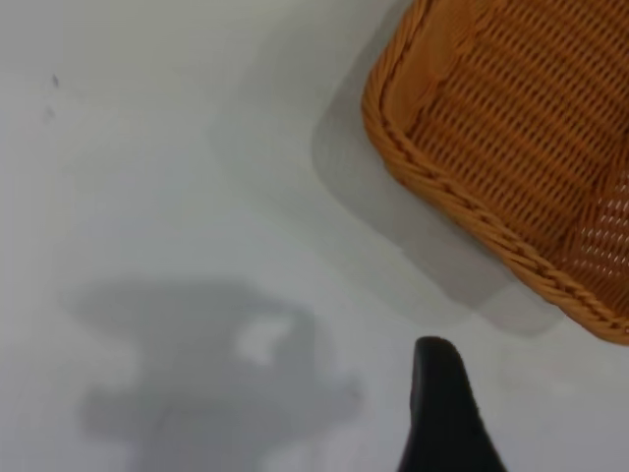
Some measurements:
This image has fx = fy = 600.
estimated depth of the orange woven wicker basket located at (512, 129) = 39.6 cm
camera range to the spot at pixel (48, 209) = 34.7 cm
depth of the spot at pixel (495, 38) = 40.4 cm
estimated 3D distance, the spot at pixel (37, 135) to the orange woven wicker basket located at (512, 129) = 29.2 cm
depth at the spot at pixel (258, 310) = 36.0 cm
